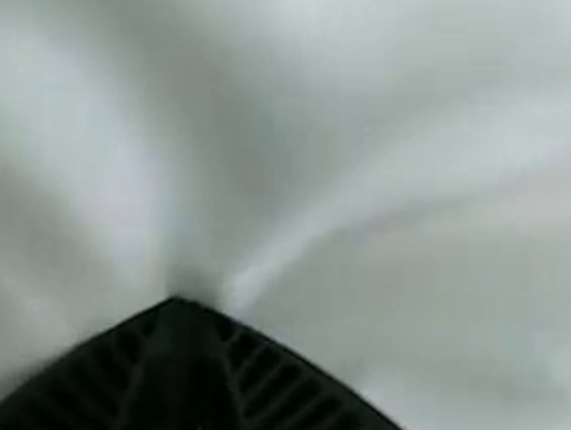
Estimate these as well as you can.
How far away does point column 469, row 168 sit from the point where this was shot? About 15.4 centimetres
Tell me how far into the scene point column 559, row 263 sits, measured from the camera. About 15.9 centimetres
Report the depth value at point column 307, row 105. About 14.4 centimetres
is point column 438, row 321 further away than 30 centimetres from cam No
